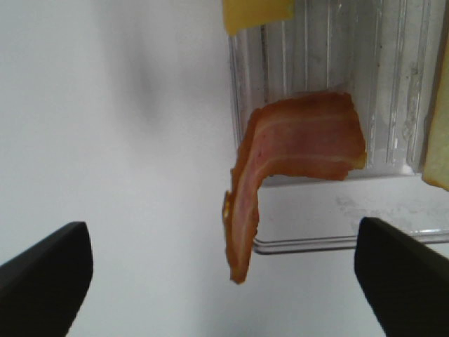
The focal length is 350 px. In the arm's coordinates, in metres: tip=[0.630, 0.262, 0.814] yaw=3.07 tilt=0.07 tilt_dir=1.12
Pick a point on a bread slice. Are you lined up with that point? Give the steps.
Bread slice: pixel (436, 175)
Where the gripper would land: (222, 244)
Offset right in the picture: about 0.112 m
Offset up in the picture: about -0.005 m (measured in the arm's xy plane; from this camera angle, the point appears above the landing spot)
Picture right, in the arm's axes = (cos(yaw), sin(yaw)) = (cos(3.07), sin(3.07)) = (-0.997, 0.072)
Picture up, in the arm's axes = (-sin(yaw), cos(yaw)) = (-0.072, -0.997)
Move = offset right * picture right + offset up * picture up = 0.112 * (-0.997, 0.072) + (-0.005) * (-0.072, -0.997) = (-0.111, 0.013) m
New position = tip + move = (0.630, 0.262) + (-0.111, 0.013) = (0.519, 0.275) m
Length of the move = sqrt((-0.111)^2 + 0.013^2) = 0.112 m
Lined up (within 0.02 m)? 0.112 >= 0.02, so no
